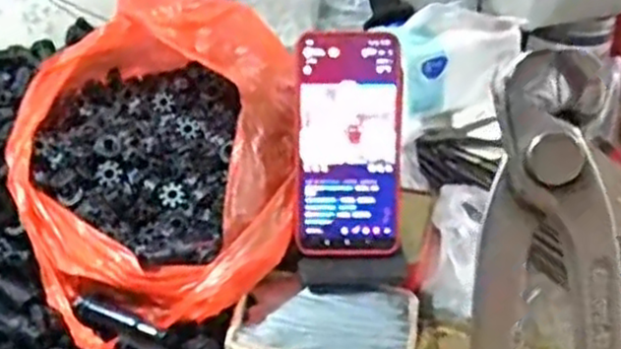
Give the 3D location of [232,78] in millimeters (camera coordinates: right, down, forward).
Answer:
(-59, -73, 575)

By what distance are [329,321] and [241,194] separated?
11.1cm

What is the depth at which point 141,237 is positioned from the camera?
549 mm

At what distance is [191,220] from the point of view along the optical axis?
557mm

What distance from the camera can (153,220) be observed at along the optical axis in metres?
0.56

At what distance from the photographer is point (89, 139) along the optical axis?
1.894ft

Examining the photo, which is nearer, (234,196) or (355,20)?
(234,196)

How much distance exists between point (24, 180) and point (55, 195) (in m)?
0.03

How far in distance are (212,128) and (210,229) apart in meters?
0.12

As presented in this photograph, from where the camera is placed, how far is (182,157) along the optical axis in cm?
58.2

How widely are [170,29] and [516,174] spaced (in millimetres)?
438

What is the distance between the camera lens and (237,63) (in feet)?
1.93

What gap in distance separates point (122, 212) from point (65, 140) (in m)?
0.07

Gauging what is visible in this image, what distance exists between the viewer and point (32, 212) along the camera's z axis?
53.2 centimetres

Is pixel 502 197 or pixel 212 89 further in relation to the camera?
pixel 212 89

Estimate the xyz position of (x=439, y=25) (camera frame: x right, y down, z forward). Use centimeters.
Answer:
(13.3, -15.4, 78.1)

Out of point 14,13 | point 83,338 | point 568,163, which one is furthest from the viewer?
point 14,13

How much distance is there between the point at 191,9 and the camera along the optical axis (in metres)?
0.64

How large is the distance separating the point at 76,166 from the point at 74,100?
0.09m

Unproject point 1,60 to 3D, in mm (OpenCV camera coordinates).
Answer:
(-315, -116, 762)

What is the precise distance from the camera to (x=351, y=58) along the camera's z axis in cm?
55.6

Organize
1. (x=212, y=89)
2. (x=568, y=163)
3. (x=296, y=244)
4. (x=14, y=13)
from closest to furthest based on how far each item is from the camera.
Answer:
(x=568, y=163) < (x=296, y=244) < (x=212, y=89) < (x=14, y=13)

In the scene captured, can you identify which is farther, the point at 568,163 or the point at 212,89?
the point at 212,89
